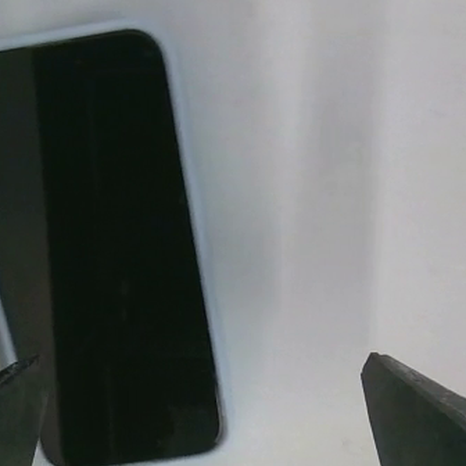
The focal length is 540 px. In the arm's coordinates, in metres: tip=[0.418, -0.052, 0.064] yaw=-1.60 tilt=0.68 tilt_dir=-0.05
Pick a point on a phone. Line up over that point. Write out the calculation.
Phone: pixel (63, 118)
Going straight down, the gripper lands at: (204, 331)
Gap right in the picture ≈ -0.044 m
Gap up in the picture ≈ 0.072 m
Picture right, in the arm's axes = (cos(yaw), sin(yaw)) = (cos(-1.60), sin(-1.60)) = (-0.029, -1.000)
Picture up, in the arm's axes = (-sin(yaw), cos(yaw)) = (1.000, -0.029)
Move = gap right × picture right + gap up × picture up = -0.044 × (-0.029, -1.000) + 0.072 × (1.000, -0.029) = (0.073, 0.042) m
Target = tip + move = (0.418, -0.052) + (0.073, 0.042) = (0.491, -0.010) m
Length of the move = √(0.073² + 0.042²) = 0.084 m
Lined up before the move (within 0.02 m)? 0.084 ≥ 0.02, so no
